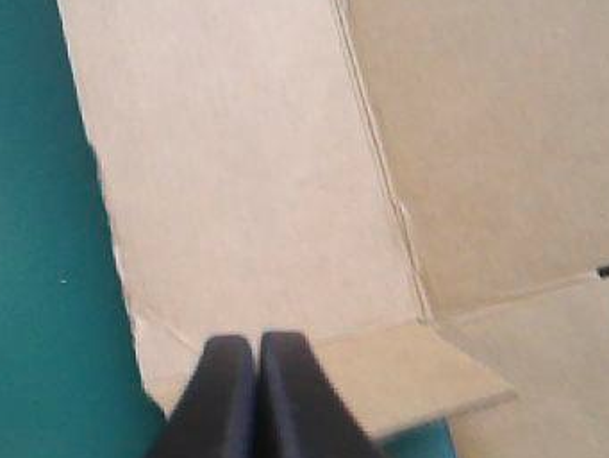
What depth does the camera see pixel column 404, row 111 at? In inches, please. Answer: 13.4 in
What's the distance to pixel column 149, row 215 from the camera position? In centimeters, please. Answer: 33.3 cm
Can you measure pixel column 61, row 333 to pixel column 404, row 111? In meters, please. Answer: 0.153 m
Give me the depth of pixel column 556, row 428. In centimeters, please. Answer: 29.8 cm
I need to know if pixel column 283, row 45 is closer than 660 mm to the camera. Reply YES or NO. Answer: YES
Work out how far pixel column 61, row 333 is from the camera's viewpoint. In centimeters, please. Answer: 32.4 cm
